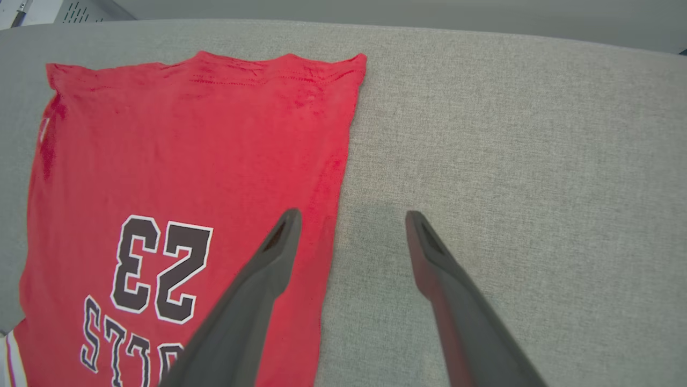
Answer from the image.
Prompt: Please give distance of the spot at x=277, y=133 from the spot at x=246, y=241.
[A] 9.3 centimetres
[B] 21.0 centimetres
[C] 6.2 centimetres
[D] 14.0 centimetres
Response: A

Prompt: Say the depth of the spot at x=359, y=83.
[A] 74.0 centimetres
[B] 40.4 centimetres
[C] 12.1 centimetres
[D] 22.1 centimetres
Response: D

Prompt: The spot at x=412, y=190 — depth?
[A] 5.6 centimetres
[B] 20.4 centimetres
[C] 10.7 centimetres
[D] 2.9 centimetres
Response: B

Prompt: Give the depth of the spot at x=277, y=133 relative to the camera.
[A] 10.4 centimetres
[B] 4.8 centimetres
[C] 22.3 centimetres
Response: C

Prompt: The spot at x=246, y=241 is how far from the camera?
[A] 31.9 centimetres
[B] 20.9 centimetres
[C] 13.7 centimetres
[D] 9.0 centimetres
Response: B

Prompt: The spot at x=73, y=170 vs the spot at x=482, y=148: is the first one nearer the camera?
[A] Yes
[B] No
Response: B

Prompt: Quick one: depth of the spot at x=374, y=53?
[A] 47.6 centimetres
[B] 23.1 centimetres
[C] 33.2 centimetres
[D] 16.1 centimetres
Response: B

